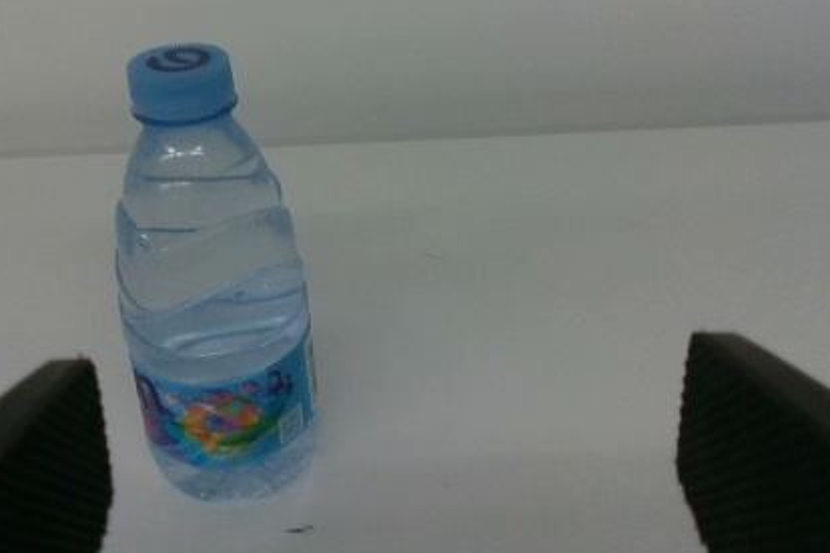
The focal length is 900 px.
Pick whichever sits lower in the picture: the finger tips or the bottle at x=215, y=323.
In the picture, the finger tips appear lower than the bottle at x=215, y=323.
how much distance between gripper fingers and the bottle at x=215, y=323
The gap from the gripper tips to the bottle at x=215, y=323 is around 18.1 centimetres.
